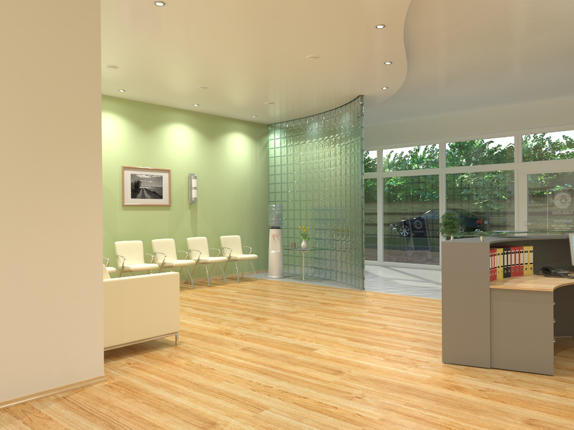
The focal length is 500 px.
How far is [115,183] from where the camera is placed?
8516mm

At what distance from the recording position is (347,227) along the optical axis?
30.2ft

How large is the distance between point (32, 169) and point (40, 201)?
24 cm

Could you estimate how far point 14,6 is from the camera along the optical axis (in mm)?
3503

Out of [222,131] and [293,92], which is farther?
[222,131]

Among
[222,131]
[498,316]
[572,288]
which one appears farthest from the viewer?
[222,131]

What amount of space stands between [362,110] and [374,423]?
6256 mm

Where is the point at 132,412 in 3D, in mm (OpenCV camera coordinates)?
(-1043, 1334, 3346)

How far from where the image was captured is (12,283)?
349 centimetres

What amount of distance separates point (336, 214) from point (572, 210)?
456 cm

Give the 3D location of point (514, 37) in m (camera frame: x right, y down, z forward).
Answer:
(2.83, -2.21, 6.18)

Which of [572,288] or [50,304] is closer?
[50,304]

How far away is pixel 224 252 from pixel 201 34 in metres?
5.19

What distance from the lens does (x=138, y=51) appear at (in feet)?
20.2

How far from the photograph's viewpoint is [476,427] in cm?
308

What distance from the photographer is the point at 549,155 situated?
32.3 ft

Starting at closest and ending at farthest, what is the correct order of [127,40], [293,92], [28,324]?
[28,324]
[127,40]
[293,92]

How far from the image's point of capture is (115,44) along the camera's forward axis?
5.89m

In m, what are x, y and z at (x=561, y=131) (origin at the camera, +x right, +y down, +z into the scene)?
(5.36, -1.64, 9.70)

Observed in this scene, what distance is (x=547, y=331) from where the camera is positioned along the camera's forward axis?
4.03m

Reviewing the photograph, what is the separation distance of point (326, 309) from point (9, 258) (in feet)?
14.2

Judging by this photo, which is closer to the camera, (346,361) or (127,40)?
(346,361)

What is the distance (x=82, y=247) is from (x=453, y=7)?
4378 mm
